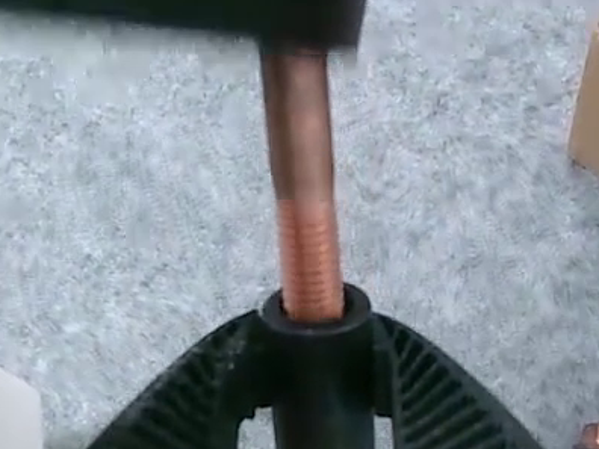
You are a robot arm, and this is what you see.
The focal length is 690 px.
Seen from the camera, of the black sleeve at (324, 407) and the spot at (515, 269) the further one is the spot at (515, 269).
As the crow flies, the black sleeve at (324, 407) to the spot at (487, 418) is 3.1cm.
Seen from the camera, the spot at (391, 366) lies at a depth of 11.5cm.
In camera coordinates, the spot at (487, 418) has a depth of 9.9cm.
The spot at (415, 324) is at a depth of 23.1cm.
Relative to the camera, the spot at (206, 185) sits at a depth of 27.9cm.
